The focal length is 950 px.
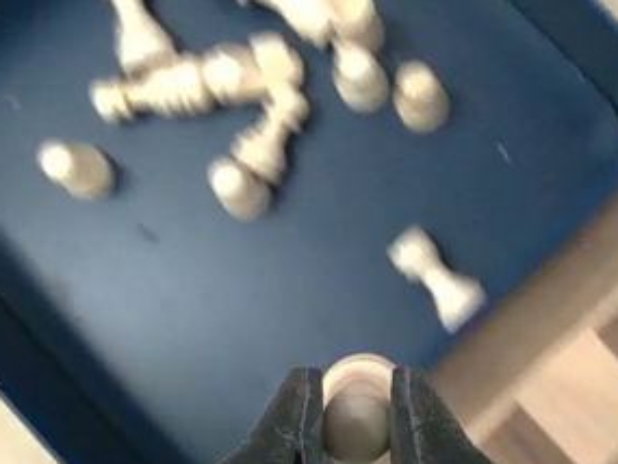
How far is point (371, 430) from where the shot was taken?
14.2 centimetres

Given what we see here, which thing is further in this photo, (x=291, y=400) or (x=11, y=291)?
(x=11, y=291)

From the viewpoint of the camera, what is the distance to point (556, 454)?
0.852 feet

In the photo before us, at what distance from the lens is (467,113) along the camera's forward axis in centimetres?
29.6

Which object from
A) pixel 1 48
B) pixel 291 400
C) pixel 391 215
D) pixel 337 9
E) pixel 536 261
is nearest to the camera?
pixel 291 400

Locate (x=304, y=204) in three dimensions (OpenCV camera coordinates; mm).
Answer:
(-1, -8, 300)

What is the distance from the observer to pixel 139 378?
302 mm

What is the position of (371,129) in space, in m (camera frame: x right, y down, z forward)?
(0.020, -0.032, 0.300)

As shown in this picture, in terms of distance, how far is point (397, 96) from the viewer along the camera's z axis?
0.964 feet

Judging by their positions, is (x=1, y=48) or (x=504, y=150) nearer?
(x=504, y=150)

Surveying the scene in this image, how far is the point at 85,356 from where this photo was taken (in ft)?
1.003

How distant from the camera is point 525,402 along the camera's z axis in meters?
0.262

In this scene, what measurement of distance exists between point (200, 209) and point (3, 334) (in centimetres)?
7.1

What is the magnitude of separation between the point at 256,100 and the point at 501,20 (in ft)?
0.266

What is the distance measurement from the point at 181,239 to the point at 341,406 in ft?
0.556

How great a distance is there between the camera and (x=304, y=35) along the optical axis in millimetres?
298

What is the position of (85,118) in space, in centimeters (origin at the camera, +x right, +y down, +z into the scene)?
(-7.2, -3.6, 31.3)

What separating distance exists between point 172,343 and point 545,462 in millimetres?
122

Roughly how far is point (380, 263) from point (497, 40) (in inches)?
3.12

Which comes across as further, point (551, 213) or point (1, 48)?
point (1, 48)

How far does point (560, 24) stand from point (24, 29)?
0.172 m

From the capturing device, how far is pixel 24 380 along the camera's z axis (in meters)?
0.277

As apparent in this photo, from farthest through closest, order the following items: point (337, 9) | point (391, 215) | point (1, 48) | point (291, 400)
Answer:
point (1, 48) > point (391, 215) > point (337, 9) > point (291, 400)
